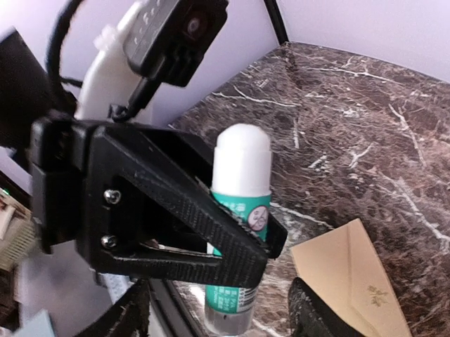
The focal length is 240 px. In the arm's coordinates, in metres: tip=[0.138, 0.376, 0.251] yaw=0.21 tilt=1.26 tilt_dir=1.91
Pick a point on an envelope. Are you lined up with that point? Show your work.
Envelope: at (339, 265)
Spot straight below the gripper: (219, 291)
Error right in the image ≈ 0.077 m
Error up in the image ≈ 0.075 m
Image right, in the arm's axes = (cos(yaw), sin(yaw)) = (cos(0.21), sin(0.21)) = (0.978, 0.208)
Image up, in the arm's axes = (-sin(yaw), cos(yaw)) = (-0.208, 0.978)
Move = error right × image right + error up × image up = 0.077 × (0.978, 0.208) + 0.075 × (-0.208, 0.978) = (0.060, 0.089) m
Goal = tip + move = (0.138, 0.376) + (0.060, 0.089) = (0.198, 0.465) m
Length of the move = √(0.060² + 0.089²) = 0.107 m
Lined up (within 0.02 m)? 0.107 ≥ 0.02, so no
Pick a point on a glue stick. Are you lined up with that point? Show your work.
Glue stick: at (242, 154)
Spot straight below the gripper: (219, 291)
Error right in the image ≈ 0.027 m
Error up in the image ≈ 0.030 m
Image right, in the arm's axes = (cos(yaw), sin(yaw)) = (cos(0.21), sin(0.21)) = (0.978, 0.208)
Image up, in the arm's axes = (-sin(yaw), cos(yaw)) = (-0.208, 0.978)
Move = error right × image right + error up × image up = 0.027 × (0.978, 0.208) + 0.030 × (-0.208, 0.978) = (0.020, 0.035) m
Goal = tip + move = (0.138, 0.376) + (0.020, 0.035) = (0.158, 0.411) m
Length of the move = √(0.020² + 0.035²) = 0.040 m
Lined up (within 0.02 m)? 0.040 ≥ 0.02, so no
